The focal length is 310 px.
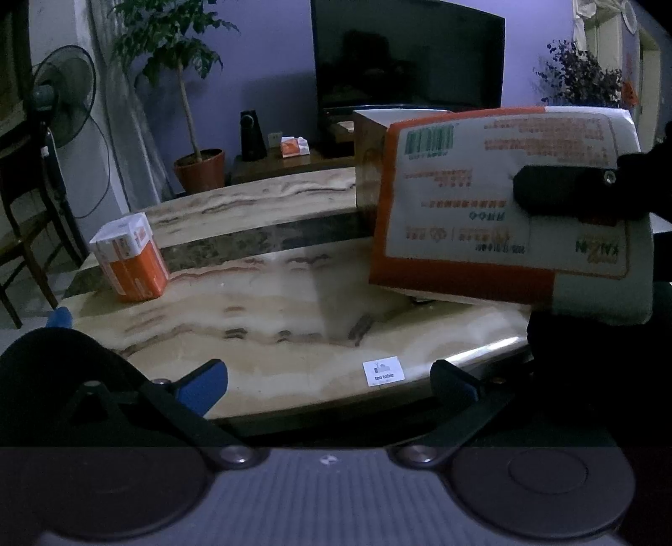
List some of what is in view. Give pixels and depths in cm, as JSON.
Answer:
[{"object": "small orange-and-white tissue pack", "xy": [128, 258], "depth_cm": 40.6}, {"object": "white label stuck there", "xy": [383, 370], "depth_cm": 34.6}, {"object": "big tissue pack", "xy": [503, 210], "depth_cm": 10.3}, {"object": "marble table", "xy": [269, 356], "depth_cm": 37.0}, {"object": "apple carton", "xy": [367, 168], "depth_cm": 50.4}]

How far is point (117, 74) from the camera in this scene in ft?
2.831

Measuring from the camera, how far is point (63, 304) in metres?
0.472

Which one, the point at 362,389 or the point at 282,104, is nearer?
the point at 362,389

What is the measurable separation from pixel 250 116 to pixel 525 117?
1.469m

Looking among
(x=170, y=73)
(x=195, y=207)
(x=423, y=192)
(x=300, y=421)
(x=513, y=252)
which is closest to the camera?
(x=513, y=252)

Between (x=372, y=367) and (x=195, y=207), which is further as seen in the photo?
(x=195, y=207)

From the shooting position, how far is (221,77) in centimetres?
124.3

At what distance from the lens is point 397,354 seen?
1.181 feet

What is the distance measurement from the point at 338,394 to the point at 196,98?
1615 millimetres

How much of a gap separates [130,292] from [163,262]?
0.079 meters

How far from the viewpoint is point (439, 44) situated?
111.5cm

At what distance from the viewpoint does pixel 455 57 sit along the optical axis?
1173 millimetres

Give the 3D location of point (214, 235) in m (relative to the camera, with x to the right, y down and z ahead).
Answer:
(-0.237, -0.115, 0.608)

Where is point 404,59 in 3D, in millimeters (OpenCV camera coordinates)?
(358, -1108, 1159)

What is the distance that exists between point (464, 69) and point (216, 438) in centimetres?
183.0

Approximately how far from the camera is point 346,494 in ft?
0.154

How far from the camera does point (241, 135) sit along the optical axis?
1349mm
